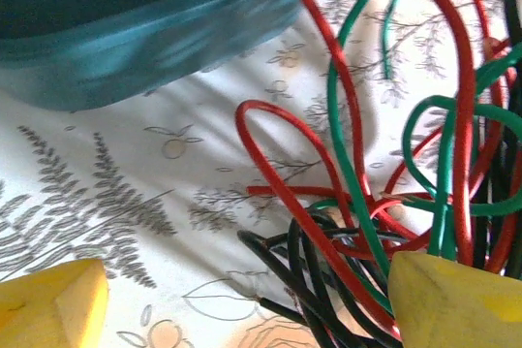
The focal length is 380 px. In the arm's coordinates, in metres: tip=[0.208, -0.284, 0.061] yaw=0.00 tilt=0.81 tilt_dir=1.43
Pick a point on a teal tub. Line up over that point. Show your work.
Teal tub: at (75, 14)
Where the gripper would land: (227, 273)
Error right in the image: about -0.066 m
Error up in the image: about 0.103 m
Image right, in the arm's axes = (cos(yaw), sin(yaw)) = (cos(0.00), sin(0.00)) = (1.000, 0.000)
Image up, in the arm's axes = (-sin(yaw), cos(yaw)) = (0.000, 1.000)
Move = error right * image right + error up * image up = -0.066 * (1.000, 0.000) + 0.103 * (0.000, 1.000) = (-0.066, 0.103) m
Target = tip + move = (0.208, -0.284) + (-0.066, 0.103) = (0.142, -0.181) m
Length of the move = sqrt((-0.066)^2 + 0.103^2) = 0.122 m
Lined up to begin with (within 0.02 m)? 0.122 >= 0.02, so no
